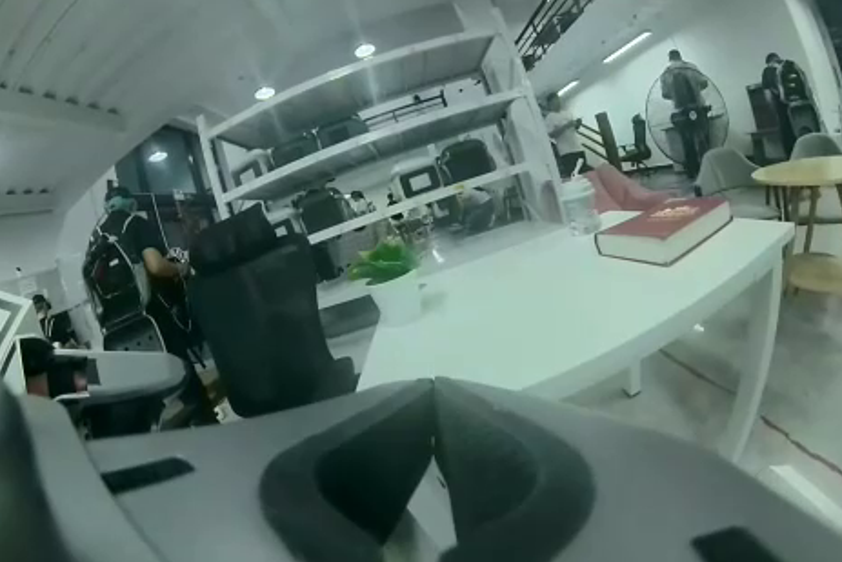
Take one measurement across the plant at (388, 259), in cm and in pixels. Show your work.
Physical span ≈ 13.0 cm
Edge pixels: (350, 279), (409, 249)
Span in the image = √((409 − 350)² + (279 − 249)²) = 66 px
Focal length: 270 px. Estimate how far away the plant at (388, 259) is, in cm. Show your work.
Depth = focal length × physical span ÷ span in the image = 270 × 13.0 ÷ 66 = 53.2 cm
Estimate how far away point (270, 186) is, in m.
1.499
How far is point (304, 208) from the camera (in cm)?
155.9
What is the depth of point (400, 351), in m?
0.430
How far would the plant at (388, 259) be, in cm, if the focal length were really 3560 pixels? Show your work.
Depth = focal length × physical span ÷ span in the image = 3560 × 13.0 ÷ 66 = 701.2 cm
